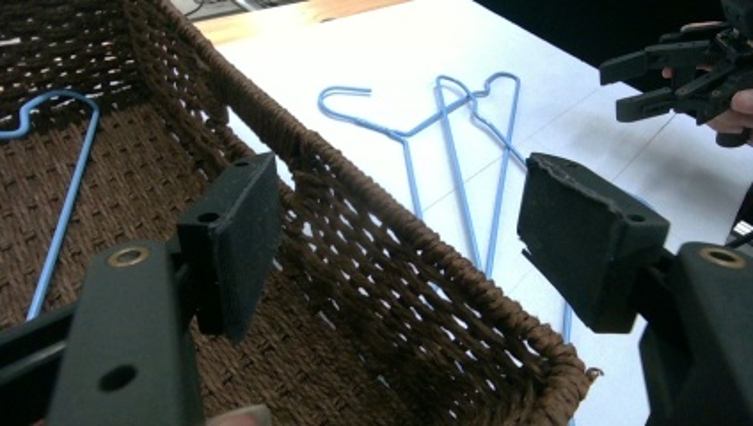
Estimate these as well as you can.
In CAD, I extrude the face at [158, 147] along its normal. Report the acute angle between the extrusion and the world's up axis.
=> around 0°
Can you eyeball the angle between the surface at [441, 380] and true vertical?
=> around 0°
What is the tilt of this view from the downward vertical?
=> around 41°
